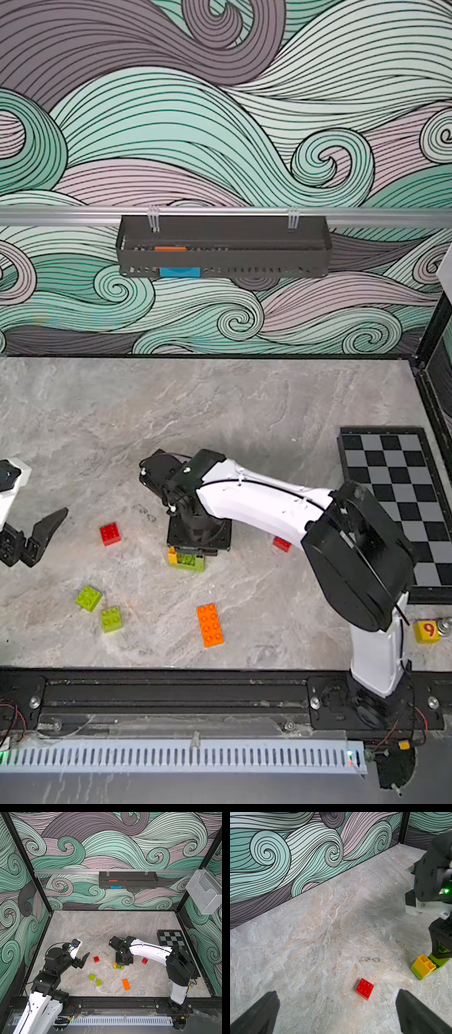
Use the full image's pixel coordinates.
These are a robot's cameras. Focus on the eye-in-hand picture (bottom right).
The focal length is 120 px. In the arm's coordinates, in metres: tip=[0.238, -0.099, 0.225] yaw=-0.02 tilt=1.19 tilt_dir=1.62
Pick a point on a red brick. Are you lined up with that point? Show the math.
Red brick: at (365, 988)
Where the gripper would land if it went straight down: (353, 1024)
Offset right in the image ≈ 0.032 m
Offset up in the image ≈ 0.062 m
Image right, in the arm's axes = (cos(yaw), sin(yaw)) = (cos(-0.02), sin(-0.02)) = (1.000, -0.020)
Image up, in the arm's axes = (-sin(yaw), cos(yaw)) = (0.020, 1.000)
Move = offset right × image right + offset up × image up = 0.032 × (1.000, -0.020) + 0.062 × (0.020, 1.000) = (0.033, 0.061) m
New position = tip + move = (0.238, -0.099) + (0.033, 0.061) = (0.271, -0.038) m
Length of the move = √(0.033² + 0.061²) = 0.069 m
Lined up (within 0.02 m)? 0.069 ≥ 0.02, so no
